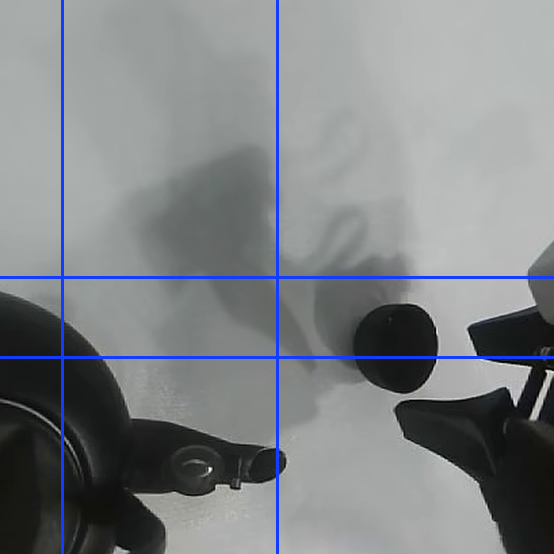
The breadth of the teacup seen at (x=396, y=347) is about five centimetres.
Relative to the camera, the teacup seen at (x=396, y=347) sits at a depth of thirty-eight centimetres.
